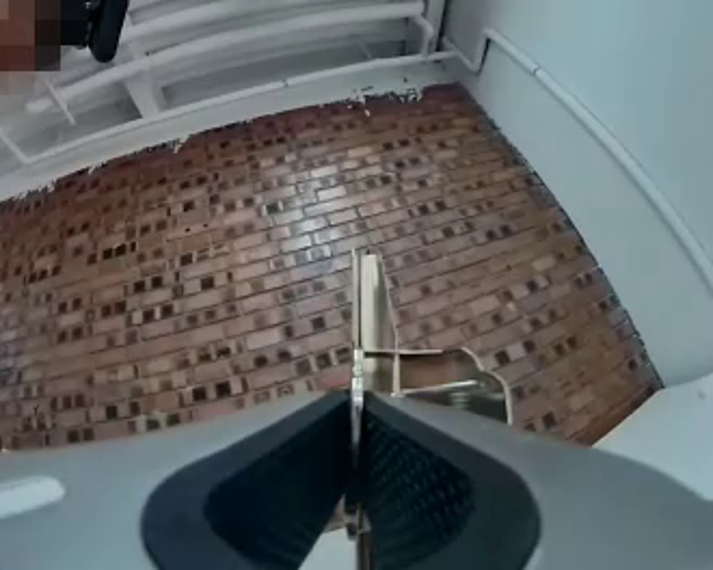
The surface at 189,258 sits 1.119 m from the camera.
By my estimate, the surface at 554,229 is 1.188 m from the camera.
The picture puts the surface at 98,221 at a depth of 1.170 m.
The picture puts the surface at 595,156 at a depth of 0.963 m.
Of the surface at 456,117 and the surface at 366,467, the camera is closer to the surface at 366,467.
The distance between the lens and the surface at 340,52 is 1.603 m.
